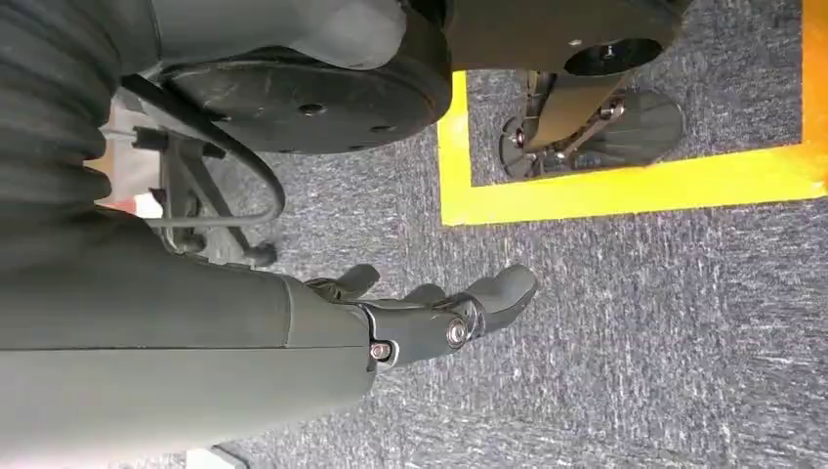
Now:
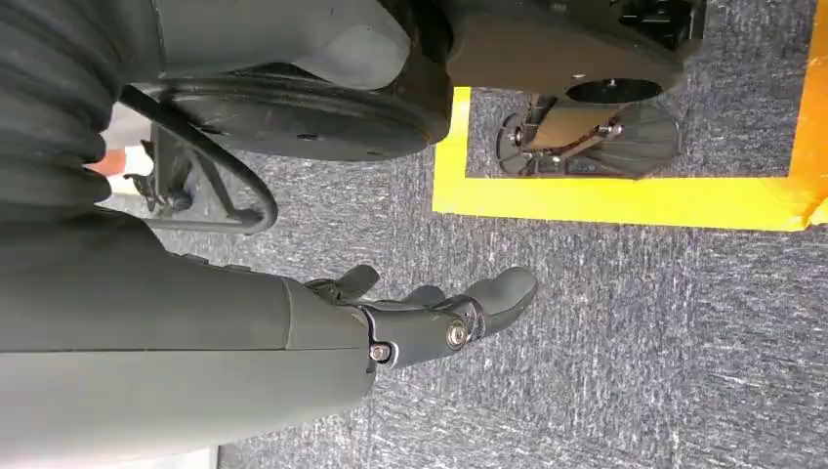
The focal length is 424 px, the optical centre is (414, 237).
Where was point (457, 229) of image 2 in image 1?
[469, 239]
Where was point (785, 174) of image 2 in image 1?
[798, 141]
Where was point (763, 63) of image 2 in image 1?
[756, 36]
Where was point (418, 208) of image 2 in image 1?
[428, 224]
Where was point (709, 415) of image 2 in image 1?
[759, 402]
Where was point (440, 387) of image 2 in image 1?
[471, 404]
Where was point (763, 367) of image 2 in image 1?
[808, 344]
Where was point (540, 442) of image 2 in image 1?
[582, 450]
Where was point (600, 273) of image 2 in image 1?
[620, 266]
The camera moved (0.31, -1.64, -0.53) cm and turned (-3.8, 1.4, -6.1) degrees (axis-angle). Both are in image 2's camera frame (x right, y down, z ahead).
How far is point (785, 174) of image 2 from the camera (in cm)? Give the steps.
Same point in image 1: (798, 141)
Lens distortion: small
Without the rotation = (798, 141) rotated by (3.8, -1.4, 6.1) degrees = (794, 154)
Parallax in y = 154 − 174 = -20 px
Pixels from centre = 154 − 237 = -83 px
Depth = (focal length × move down − pixels from centre × move ahead) / parallax = (424 × (-1.64) − (-83) × (-0.53)) / (-20) = (-695.36 − 43.99) / (-20) = -739.35 / (-20) = 37.0 cm
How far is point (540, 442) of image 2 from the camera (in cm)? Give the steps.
Same point in image 1: (582, 450)
Lens distortion: small
Without the rotation = (582, 450) rotated by (3.8, -1.4, 6.1) degrees = (544, 430)
Parallax in y = 430 − 442 = -12 px
Pixels from centre = 430 − 237 = 193 px
Depth = (focal length × move down − pixels from centre × move ahead) / parallax = (424 × (-1.64) − 193 × (-0.53)) / (-12) = (-695.36 − (-102.29)) / (-12) = -593.07 / (-12) = 49.4 cm
